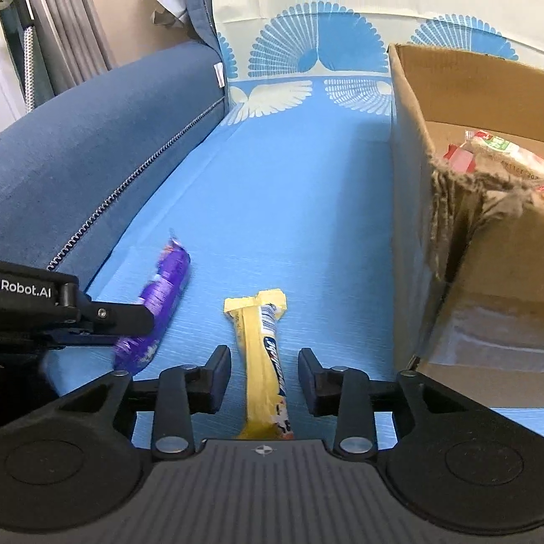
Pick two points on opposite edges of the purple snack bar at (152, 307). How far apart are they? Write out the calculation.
Physical size ≈ 2.5 cm
Endpoints: (138, 300), (171, 317)
Size in the image = √((171 − 138)² + (317 − 300)²) = 37 px
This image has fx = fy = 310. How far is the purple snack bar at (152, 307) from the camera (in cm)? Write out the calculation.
Depth = focal length × physical size ÷ size in the image = 310 × 2.5 ÷ 37 = 20.9 cm
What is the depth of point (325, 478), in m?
0.047
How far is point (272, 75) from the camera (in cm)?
52.8
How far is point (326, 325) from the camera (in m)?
0.195
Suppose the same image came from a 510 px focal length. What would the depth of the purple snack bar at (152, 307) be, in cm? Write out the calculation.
Depth = focal length × physical size ÷ size in the image = 510 × 2.5 ÷ 37 = 34.5 cm
